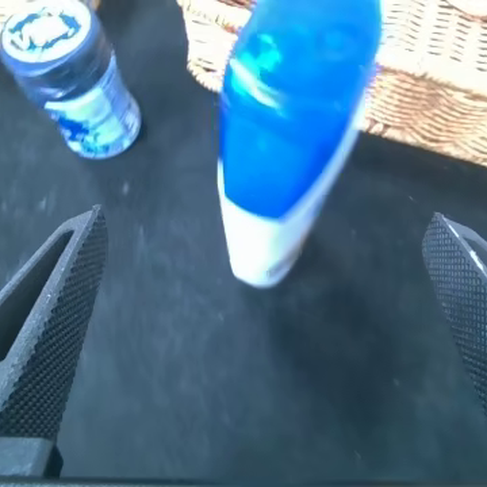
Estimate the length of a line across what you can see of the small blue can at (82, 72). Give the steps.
Actual size: about 4.4 cm
Edges: (38, 104), (113, 51)
Size in the image = sqrt((113 - 38)^2 + (104 - 51)^2) = 92 px
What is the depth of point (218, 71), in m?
0.26
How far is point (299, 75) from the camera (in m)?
0.09
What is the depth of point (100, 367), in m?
0.24
